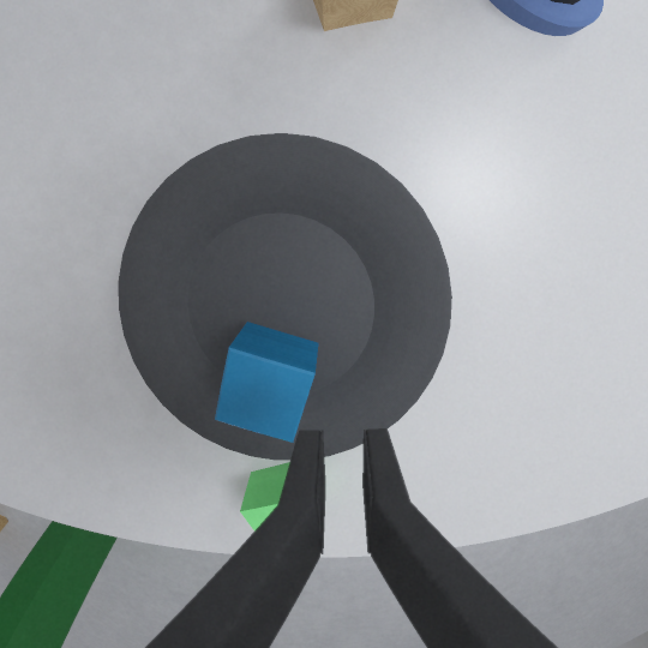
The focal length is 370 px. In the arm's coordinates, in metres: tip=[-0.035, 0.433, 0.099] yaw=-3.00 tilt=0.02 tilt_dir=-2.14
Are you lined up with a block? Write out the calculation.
Block: at (267, 382)
Where the gripper would land: (339, 334)
Offset right in the picture ~ -0.033 m
Offset up in the picture ~ -0.007 m
Picture right, in the arm's axes = (cos(yaw), sin(yaw)) = (cos(-3.00), sin(-3.00)) = (-0.990, -0.141)
Picture up, in the arm's axes = (-sin(yaw), cos(yaw)) = (0.141, -0.990)
Move = offset right * picture right + offset up * picture up = -0.033 * (-0.990, -0.141) + (-0.007) * (0.141, -0.990) = (0.032, 0.012) m
New position = tip + move = (-0.035, 0.433) + (0.032, 0.012) = (-0.003, 0.445) m
Length of the move = sqrt(0.032**2 + 0.012**2) = 0.034 m
Lined up (within 0.02 m)? 0.034 >= 0.02, so no
